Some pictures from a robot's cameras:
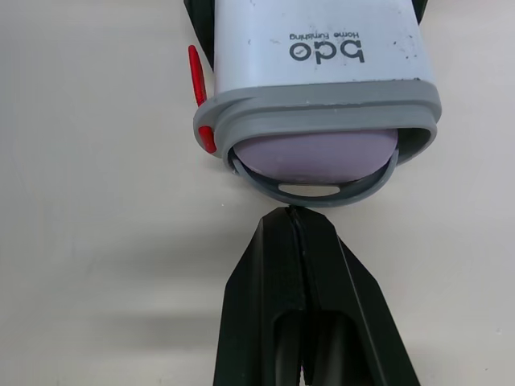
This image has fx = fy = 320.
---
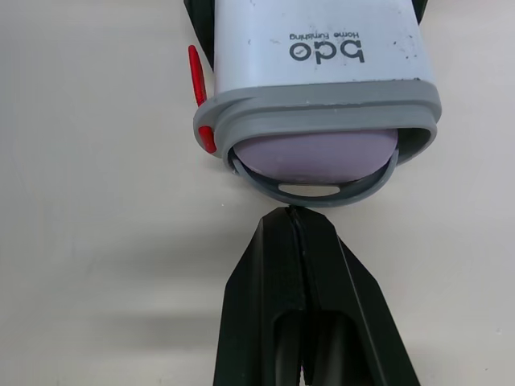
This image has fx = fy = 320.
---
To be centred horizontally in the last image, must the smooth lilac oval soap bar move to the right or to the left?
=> left
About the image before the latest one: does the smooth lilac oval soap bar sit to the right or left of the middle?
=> right
